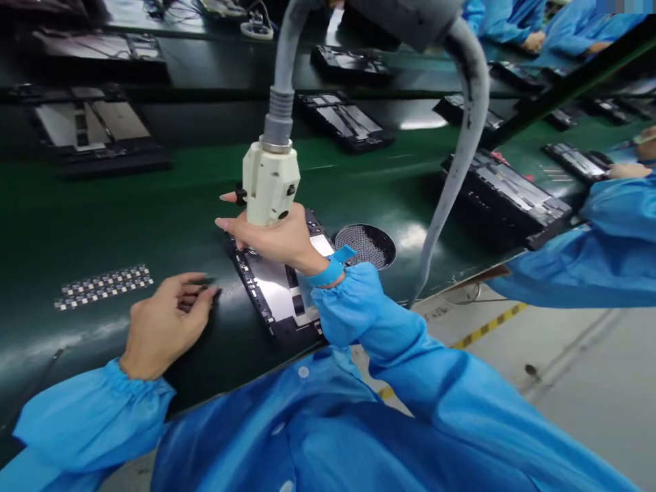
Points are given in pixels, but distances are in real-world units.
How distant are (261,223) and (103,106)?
469 mm

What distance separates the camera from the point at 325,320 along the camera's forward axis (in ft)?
0.93

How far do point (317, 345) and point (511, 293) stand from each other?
1011 millimetres

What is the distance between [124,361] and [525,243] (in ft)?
2.09

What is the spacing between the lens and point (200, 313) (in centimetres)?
23.4

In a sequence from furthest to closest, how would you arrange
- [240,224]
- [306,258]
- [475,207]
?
[475,207] > [306,258] > [240,224]

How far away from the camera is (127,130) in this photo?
1.086 feet

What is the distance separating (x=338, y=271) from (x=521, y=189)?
478 mm

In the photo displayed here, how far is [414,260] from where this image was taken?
450mm

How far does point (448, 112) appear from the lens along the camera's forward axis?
0.76m

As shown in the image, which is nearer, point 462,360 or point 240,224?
point 240,224

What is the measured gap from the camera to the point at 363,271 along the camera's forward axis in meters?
0.25

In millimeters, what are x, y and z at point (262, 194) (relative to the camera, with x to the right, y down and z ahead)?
(-50, -52, 160)

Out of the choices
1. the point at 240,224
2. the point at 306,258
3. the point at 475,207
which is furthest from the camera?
the point at 475,207

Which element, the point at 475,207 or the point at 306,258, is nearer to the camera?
the point at 306,258

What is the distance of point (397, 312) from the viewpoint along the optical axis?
26.9 cm

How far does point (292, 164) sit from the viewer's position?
0.463 ft

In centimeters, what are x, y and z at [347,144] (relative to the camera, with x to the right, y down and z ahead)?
(4.0, -30.3, 48.9)

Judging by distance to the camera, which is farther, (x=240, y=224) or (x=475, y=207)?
(x=475, y=207)

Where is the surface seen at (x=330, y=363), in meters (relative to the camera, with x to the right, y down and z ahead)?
(0.002, 0.285, 0.401)

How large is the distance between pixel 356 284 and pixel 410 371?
0.13 metres

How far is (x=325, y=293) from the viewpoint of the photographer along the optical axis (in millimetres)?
252

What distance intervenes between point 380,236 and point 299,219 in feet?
0.77
